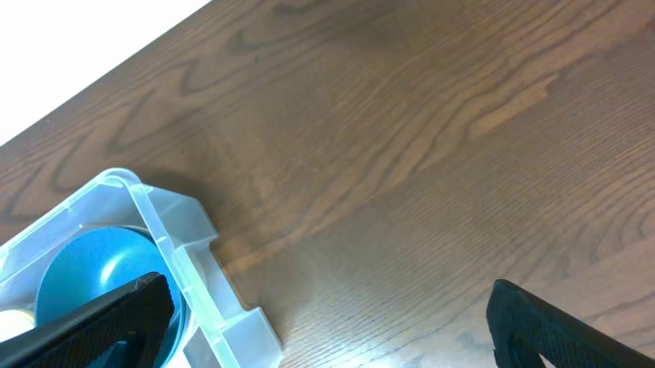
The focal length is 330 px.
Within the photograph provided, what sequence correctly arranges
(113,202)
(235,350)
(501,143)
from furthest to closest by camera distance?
1. (501,143)
2. (113,202)
3. (235,350)

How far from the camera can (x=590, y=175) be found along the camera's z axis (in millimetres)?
360

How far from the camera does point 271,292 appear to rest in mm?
414

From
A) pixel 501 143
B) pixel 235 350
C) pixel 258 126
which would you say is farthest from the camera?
pixel 258 126

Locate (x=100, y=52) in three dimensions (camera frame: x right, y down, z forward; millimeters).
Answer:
(-313, -182, 460)

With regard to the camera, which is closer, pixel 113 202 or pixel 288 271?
pixel 113 202

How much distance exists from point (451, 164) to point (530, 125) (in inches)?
3.82

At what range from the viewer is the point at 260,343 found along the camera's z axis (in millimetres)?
363

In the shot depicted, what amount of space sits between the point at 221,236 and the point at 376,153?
225 millimetres

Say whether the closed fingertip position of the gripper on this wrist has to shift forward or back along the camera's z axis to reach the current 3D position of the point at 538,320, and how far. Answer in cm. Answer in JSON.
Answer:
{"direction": "back", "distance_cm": 2.5}

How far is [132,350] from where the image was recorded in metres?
0.083

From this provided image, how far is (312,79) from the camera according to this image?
0.427 metres

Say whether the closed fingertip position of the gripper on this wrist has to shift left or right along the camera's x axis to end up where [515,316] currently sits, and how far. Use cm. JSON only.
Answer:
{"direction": "right", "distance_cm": 4.6}

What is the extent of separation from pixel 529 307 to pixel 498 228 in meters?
0.335

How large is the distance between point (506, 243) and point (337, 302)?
0.205 meters

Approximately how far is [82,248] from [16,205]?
23.9 cm

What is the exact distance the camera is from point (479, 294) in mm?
371

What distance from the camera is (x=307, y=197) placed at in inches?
16.37

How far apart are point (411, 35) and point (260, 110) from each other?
0.213 m

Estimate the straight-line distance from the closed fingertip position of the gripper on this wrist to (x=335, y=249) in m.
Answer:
0.314

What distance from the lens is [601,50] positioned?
14.44 inches

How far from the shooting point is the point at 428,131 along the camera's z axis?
0.395 metres

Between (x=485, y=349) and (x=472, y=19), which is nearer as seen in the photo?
(x=485, y=349)

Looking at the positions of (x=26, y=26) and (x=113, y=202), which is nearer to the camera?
(x=113, y=202)

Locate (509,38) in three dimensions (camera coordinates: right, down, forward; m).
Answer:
(0.217, -0.170, 0.386)

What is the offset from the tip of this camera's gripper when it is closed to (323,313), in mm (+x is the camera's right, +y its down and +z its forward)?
(-1, 123, 306)

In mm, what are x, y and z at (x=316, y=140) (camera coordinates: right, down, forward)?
(-10, -53, 419)
